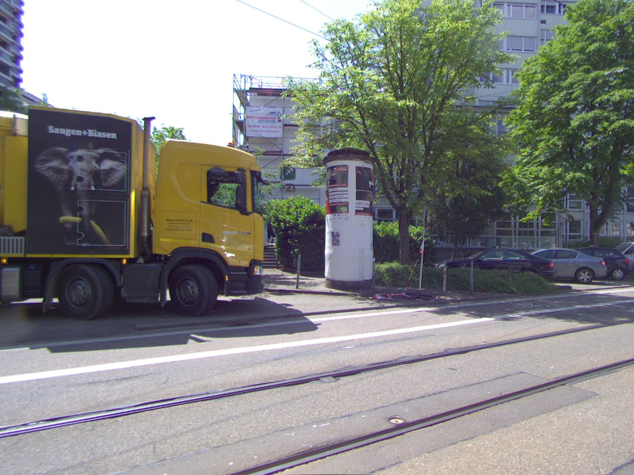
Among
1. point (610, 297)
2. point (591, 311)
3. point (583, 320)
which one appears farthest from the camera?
point (610, 297)

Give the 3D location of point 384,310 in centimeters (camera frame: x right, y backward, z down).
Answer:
(154, -869, 157)

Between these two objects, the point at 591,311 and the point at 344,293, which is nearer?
the point at 591,311

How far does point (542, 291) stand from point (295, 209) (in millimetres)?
10345

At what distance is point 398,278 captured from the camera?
13562mm

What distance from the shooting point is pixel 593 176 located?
20531 millimetres

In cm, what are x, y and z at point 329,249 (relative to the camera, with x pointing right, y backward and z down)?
(40, -1205, 36)

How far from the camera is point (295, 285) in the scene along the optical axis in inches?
478

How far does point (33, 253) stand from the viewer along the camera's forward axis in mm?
7456

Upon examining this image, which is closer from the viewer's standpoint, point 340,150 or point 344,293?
point 344,293

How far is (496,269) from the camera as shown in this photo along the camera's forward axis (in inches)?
524

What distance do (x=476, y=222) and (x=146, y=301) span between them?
57.2 ft

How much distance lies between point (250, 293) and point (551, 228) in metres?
28.6

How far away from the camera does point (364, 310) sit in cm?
857

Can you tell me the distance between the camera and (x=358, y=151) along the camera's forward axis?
12048 mm

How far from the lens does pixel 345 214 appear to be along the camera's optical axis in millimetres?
11901

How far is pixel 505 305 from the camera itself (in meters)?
9.32

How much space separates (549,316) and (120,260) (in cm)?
860

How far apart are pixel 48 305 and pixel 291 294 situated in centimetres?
544

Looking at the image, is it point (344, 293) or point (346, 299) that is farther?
point (344, 293)

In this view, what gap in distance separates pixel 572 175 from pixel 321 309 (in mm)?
15442

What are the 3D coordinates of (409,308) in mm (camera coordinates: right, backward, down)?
(2153, -8958, 1589)

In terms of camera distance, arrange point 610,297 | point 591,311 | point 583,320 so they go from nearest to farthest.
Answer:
point 583,320
point 591,311
point 610,297
